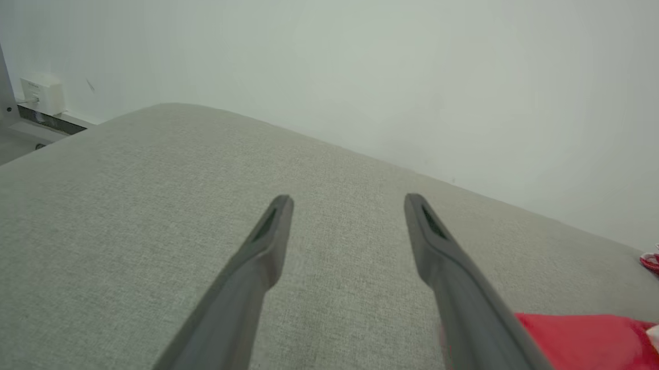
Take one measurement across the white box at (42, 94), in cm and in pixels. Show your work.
True span ~ 10.9 cm
Endpoints: (42, 73), (43, 112)
Span in pixels = sqrt((43 - 42)**2 + (112 - 73)**2) = 39 px
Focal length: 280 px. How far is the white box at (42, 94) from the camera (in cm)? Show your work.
Depth = focal length * true span / span in pixels = 280 * 10.9 / 39 = 78.3 cm
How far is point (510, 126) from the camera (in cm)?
65.6
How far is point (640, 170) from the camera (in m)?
0.668
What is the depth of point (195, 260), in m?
0.201
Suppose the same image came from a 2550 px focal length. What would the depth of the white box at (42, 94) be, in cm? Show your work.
Depth = focal length * true span / span in pixels = 2550 * 10.9 / 39 = 712.7 cm
